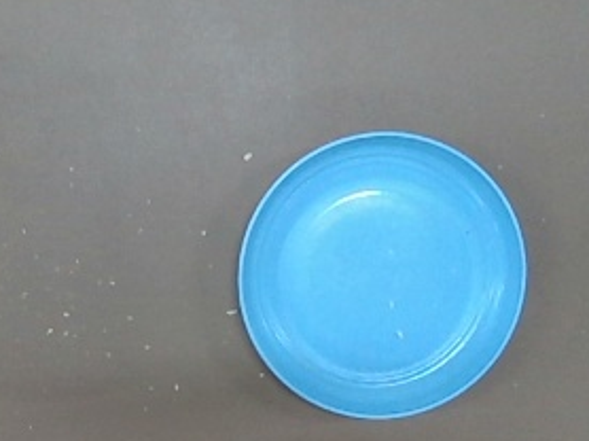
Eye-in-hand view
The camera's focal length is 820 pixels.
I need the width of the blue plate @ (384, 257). Maybe 19.6 centimetres.
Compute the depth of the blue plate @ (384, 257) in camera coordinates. The camera is 58.1 centimetres from the blue plate @ (384, 257).
